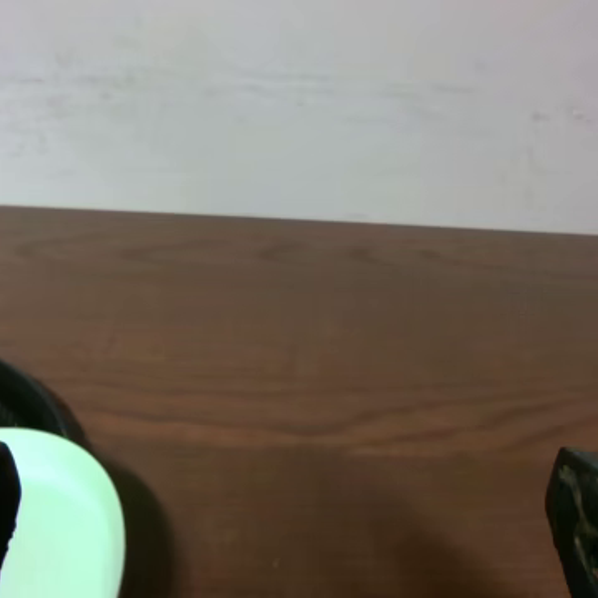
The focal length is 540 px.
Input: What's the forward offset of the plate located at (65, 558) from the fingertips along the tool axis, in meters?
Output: About 0.090 m.
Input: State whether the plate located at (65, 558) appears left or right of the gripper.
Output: Left.
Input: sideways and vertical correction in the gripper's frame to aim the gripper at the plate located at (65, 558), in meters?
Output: Left by 0.091 m, down by 0.126 m.
